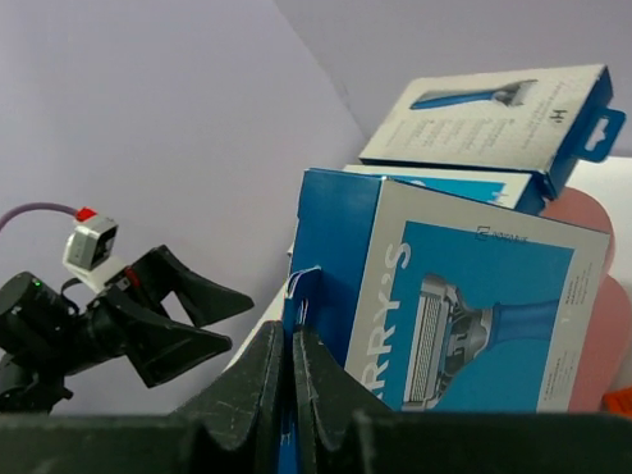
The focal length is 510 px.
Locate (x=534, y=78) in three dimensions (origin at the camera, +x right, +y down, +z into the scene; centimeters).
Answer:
(18.3, -13.2, 43.5)

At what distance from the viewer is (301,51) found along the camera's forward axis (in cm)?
103.7

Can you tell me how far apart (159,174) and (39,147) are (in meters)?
0.200

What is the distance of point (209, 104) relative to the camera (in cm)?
92.3

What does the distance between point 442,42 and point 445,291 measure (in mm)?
761

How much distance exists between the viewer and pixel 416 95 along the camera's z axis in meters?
0.516

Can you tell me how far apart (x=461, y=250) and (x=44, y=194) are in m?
0.754

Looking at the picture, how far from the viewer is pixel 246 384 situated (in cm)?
8.9

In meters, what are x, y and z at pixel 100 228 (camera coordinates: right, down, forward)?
(-0.199, -0.008, 0.455)

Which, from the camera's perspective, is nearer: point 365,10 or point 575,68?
point 575,68

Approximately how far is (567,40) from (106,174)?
719mm

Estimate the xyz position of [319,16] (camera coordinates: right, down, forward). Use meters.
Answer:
(0.005, -0.409, 0.948)

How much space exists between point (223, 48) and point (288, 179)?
0.969ft

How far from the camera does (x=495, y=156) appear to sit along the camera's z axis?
0.404 metres

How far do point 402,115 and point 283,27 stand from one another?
58.8 cm

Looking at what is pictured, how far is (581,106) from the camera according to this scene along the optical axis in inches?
15.24

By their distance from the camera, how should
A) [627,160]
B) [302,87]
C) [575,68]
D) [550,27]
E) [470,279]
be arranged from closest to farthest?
[470,279]
[575,68]
[550,27]
[627,160]
[302,87]

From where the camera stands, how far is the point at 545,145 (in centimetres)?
38.3

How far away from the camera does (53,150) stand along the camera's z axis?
0.759 metres

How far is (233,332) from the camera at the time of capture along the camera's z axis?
1.052 metres

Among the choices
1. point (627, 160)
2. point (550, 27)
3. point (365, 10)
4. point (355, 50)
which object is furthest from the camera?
point (355, 50)

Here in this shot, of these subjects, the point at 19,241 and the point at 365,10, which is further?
the point at 365,10

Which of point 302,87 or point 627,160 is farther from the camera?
point 302,87
